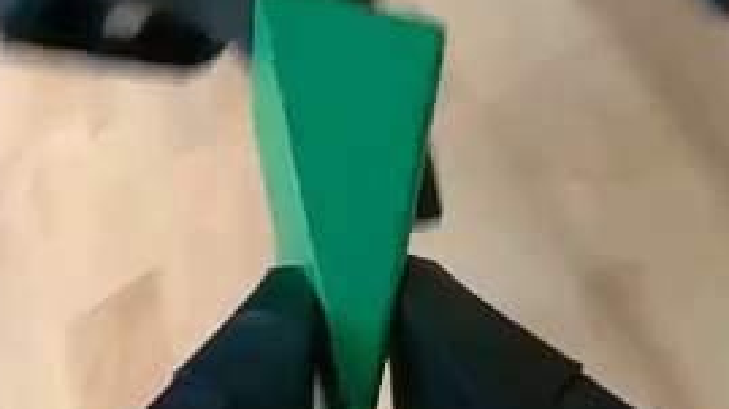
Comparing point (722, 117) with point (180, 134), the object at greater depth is point (180, 134).
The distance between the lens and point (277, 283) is 0.099 m.
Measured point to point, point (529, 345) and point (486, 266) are 0.201 m apart.
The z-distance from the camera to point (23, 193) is 0.409 m.
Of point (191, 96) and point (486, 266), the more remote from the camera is point (191, 96).
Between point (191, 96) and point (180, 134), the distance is 0.020 m.
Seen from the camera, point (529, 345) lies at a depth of 0.084 m.
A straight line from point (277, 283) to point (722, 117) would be 0.209 m long.
